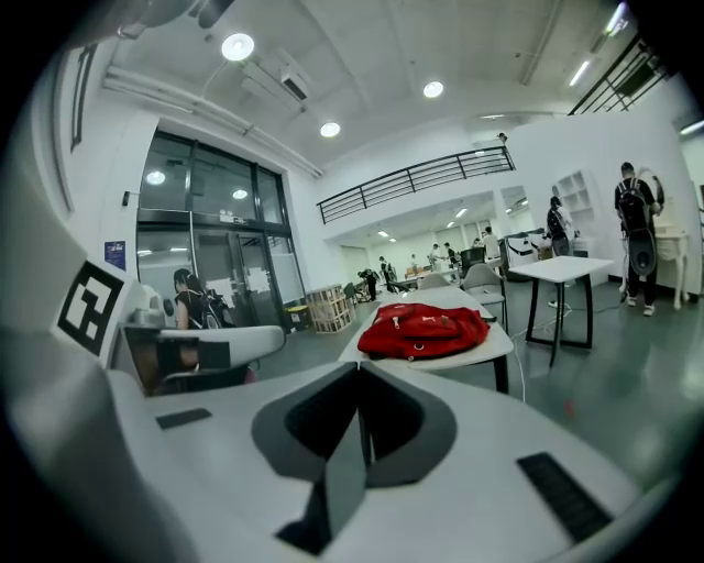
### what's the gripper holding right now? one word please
nothing

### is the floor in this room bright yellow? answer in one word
no

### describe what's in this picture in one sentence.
a wide-angle view from a gripper in a bright white room with a green floor, showing a red bag on a white table, with people, more tables and a black-railed balcony in the background.

### Are the camera and point (242, 297) less than 1 meter apart?
nope

### Point (316, 268) is how far from the camera? No need to be exact.
Depth: 4.7 meters.

### Distance from the red backpack at (424, 327) to point (483, 253)? No need to be exact.
They're about 3.1 meters apart.

### Report the depth value at the red backpack at (424, 327). No need to be exact.
Maybe 0.6 meters.

